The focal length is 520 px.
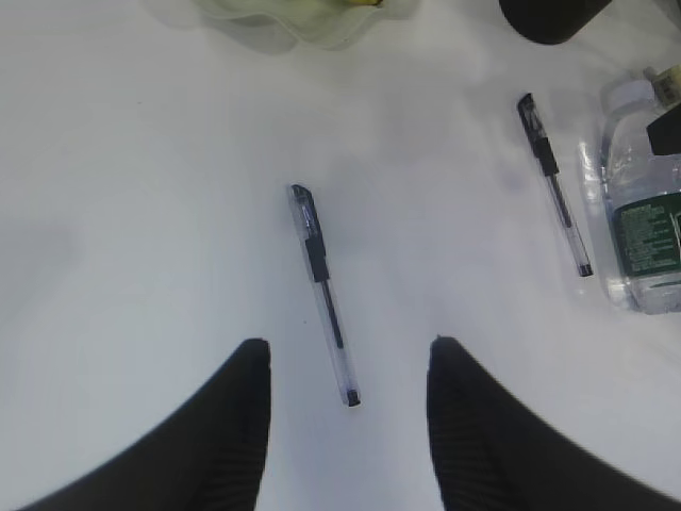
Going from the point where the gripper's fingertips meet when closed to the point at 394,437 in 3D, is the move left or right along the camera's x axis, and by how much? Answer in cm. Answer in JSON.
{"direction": "right", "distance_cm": 3.3}

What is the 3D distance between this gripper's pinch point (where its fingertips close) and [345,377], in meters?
0.232

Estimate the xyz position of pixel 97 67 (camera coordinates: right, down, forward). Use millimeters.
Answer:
(-162, -113, 351)

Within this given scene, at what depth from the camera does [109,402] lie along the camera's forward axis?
1.017 ft

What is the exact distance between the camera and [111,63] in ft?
1.161

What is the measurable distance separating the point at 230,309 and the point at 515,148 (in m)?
0.252

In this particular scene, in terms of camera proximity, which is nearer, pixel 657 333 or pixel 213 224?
pixel 213 224

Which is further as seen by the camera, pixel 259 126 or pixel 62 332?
pixel 259 126

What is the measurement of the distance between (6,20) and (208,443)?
374 mm

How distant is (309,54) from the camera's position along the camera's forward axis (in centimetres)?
39.0

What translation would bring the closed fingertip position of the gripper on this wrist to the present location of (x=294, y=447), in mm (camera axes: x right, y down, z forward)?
(-31, 99, 208)

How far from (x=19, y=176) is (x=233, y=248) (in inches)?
5.36

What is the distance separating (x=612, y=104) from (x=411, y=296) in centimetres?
22.9

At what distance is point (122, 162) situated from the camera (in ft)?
1.121

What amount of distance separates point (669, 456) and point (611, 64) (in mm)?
320

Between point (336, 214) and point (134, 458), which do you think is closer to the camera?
point (134, 458)

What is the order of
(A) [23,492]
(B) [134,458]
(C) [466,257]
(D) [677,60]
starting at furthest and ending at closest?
(D) [677,60] → (C) [466,257] → (A) [23,492] → (B) [134,458]

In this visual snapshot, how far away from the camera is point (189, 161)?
1.155ft

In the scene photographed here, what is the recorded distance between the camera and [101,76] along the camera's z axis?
13.80 inches

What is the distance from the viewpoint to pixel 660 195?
37.8 centimetres

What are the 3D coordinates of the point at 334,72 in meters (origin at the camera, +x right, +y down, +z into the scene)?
(-0.005, -0.123, 0.392)

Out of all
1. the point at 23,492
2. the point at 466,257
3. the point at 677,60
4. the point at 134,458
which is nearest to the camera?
the point at 134,458

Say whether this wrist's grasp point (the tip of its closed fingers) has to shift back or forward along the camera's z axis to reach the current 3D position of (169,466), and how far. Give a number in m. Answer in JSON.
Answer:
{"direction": "back", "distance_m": 0.049}

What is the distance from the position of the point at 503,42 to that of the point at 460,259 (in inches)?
7.51

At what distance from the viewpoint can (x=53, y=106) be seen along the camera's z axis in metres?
0.339

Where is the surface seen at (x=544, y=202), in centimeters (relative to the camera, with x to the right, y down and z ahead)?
(15.9, -2.7, 41.1)

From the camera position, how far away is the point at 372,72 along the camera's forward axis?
1.312 ft
